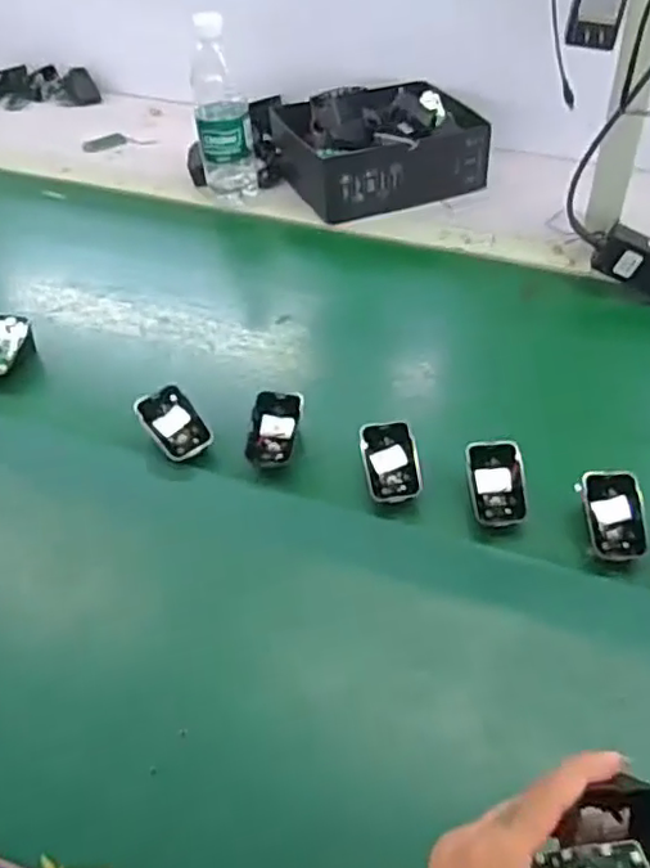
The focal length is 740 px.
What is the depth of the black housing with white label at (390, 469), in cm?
62.8
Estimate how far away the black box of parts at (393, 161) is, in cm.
99.3
